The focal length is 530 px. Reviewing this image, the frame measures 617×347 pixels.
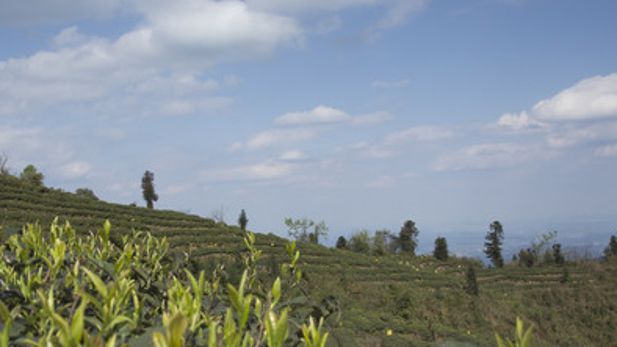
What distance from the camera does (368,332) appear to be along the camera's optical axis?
14.6 meters

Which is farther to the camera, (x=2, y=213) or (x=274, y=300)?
(x=2, y=213)

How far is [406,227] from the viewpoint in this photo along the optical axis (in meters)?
42.9

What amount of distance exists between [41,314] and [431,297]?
2145 centimetres

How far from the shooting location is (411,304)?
61.9ft

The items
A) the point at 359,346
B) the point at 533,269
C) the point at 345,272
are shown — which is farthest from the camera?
the point at 533,269

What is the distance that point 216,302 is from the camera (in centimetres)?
207

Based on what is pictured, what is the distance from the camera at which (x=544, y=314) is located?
23325 mm

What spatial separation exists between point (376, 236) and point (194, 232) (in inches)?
916

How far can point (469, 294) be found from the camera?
74.2ft

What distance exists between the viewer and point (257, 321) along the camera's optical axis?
5.94ft

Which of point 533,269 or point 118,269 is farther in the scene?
point 533,269

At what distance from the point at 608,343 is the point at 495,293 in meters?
5.49

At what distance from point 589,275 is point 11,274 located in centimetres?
3210

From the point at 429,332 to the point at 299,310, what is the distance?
1490 cm

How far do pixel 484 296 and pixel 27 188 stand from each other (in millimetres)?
24236

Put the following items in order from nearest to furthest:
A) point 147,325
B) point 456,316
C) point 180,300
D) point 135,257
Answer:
point 180,300, point 147,325, point 135,257, point 456,316

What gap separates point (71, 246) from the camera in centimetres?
219

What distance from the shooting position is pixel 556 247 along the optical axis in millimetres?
36369

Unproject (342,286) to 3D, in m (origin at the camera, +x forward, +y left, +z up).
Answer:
(20.76, -1.21, -4.37)

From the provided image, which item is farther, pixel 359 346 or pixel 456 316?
pixel 456 316

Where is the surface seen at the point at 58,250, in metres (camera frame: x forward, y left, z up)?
(1.64, 0.82, -0.26)

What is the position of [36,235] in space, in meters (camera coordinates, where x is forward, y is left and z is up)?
(2.08, 1.13, -0.26)
